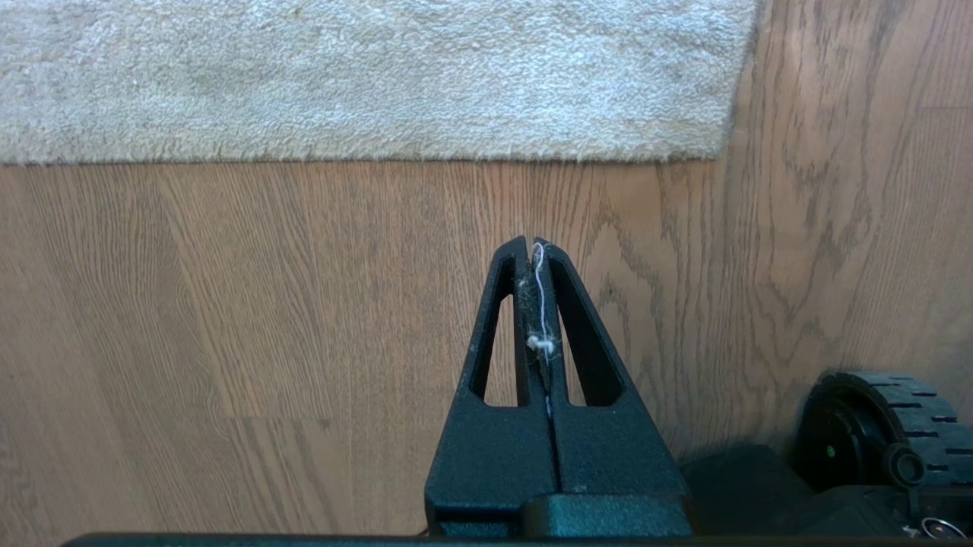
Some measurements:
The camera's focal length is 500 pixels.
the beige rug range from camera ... 406mm
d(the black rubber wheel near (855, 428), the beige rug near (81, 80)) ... 721mm
